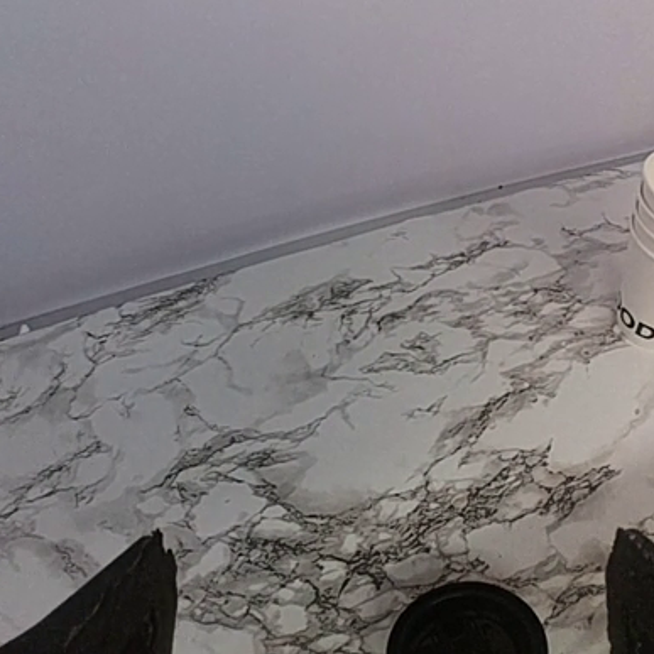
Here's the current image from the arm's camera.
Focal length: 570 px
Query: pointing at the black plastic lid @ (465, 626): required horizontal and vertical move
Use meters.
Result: right: 0.047; down: 0.223
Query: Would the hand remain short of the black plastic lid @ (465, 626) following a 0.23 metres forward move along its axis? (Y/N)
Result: N
